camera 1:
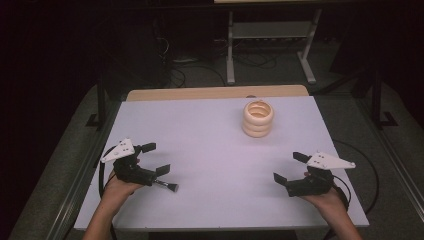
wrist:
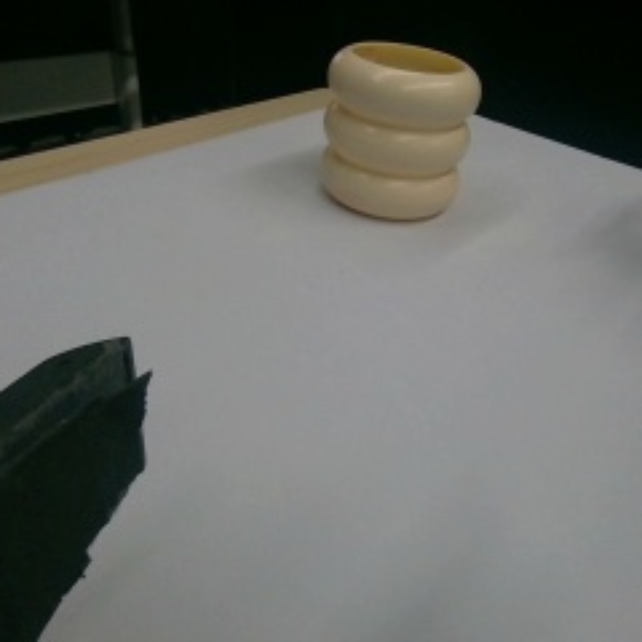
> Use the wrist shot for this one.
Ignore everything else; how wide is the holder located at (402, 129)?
9.7 centimeters.
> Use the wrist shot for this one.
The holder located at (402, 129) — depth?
36.5 centimeters.
